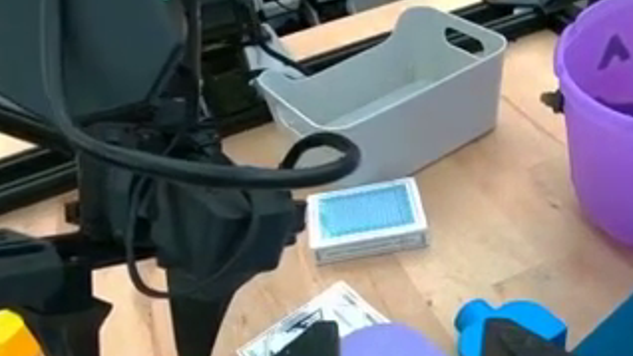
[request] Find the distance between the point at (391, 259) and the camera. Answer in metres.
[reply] 0.489 m.
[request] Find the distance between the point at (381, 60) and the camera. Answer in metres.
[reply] 0.658 m.
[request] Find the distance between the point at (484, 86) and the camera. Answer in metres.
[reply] 0.553 m.
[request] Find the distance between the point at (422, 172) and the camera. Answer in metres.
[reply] 0.568 m.
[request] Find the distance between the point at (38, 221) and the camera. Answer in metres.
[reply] 0.617 m.
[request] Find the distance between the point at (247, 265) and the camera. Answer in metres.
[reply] 0.275 m.
